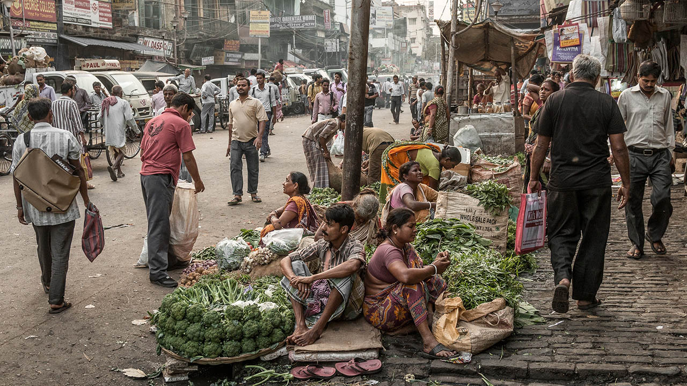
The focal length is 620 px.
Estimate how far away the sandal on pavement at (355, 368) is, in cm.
416.4
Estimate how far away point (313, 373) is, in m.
4.156
